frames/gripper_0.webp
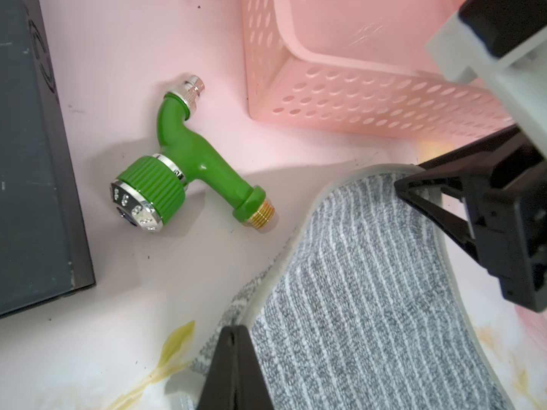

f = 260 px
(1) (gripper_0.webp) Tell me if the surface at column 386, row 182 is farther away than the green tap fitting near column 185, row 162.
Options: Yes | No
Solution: Yes
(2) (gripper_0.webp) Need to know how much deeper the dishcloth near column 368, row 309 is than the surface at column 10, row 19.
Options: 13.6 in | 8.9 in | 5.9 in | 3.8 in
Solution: 3.8 in
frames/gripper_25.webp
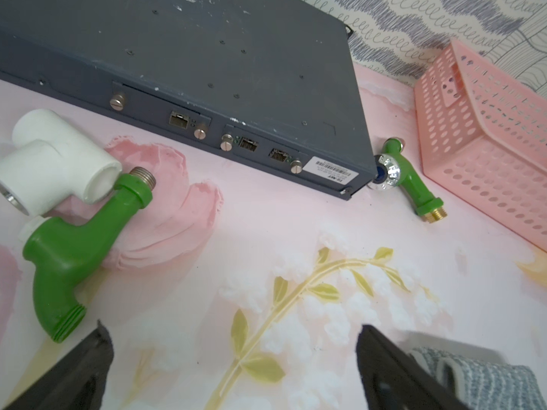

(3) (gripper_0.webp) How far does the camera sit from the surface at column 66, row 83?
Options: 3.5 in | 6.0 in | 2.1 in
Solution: 6.0 in
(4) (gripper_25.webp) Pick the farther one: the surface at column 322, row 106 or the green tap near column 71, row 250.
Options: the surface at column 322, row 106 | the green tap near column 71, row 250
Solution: the surface at column 322, row 106
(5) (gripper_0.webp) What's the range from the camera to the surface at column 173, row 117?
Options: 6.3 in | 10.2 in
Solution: 6.3 in
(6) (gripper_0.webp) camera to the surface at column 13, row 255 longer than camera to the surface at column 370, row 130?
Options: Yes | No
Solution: No
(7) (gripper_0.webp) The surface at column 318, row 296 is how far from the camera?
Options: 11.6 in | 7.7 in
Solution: 7.7 in
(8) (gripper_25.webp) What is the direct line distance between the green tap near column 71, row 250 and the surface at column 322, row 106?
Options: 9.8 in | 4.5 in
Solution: 9.8 in
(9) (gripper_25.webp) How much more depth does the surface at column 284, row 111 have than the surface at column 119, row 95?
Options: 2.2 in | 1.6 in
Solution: 2.2 in
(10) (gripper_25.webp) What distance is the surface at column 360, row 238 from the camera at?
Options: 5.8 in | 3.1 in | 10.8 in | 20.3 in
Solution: 10.8 in
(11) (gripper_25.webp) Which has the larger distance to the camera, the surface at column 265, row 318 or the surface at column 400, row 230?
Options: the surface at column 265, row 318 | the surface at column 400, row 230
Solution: the surface at column 400, row 230
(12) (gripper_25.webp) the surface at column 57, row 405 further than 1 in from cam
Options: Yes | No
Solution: Yes
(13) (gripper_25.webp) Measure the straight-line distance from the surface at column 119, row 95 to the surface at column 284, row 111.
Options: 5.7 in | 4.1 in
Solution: 5.7 in
